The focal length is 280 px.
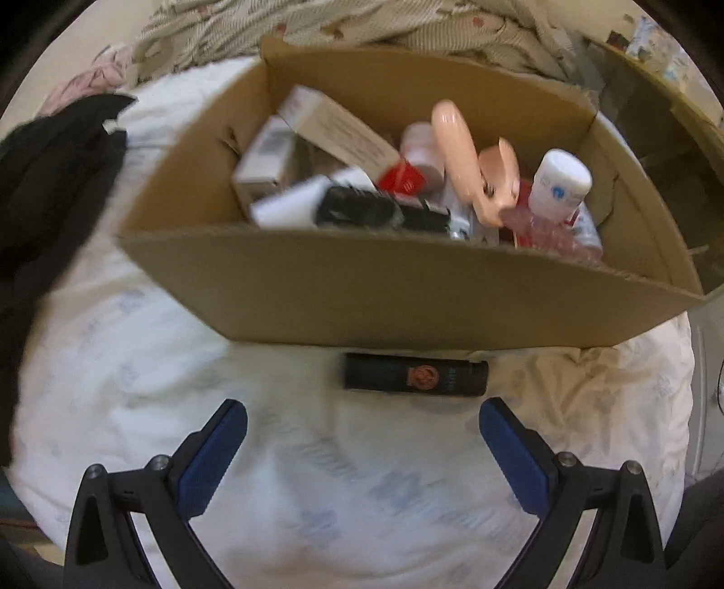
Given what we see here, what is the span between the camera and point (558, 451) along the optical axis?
0.125 meters

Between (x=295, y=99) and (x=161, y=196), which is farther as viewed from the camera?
(x=295, y=99)

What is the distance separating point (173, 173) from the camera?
3.37 inches

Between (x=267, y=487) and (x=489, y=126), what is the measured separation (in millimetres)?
290

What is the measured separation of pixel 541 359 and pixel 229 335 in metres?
0.183

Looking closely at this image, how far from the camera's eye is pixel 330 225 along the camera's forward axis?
0.361ft

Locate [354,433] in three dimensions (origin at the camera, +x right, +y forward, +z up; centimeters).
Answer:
(-0.4, 12.9, -5.4)

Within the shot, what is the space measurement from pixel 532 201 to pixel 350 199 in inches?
5.53

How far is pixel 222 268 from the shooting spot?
0.075m

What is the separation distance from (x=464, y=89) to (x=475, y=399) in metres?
0.212

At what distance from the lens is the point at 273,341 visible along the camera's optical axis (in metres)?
0.146

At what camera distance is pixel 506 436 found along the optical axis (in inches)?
3.31

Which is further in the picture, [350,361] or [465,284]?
[350,361]

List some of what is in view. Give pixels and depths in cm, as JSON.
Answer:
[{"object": "peach-coloured handle", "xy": [457, 150], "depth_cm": 13.7}, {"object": "small black tube", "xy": [415, 375], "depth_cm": 13.1}]

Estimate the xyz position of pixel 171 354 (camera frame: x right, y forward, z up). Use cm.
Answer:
(-11.9, 14.4, -2.0)

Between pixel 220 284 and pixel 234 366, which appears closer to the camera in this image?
pixel 220 284

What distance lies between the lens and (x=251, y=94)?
0.409 ft

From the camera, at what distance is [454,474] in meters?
0.125
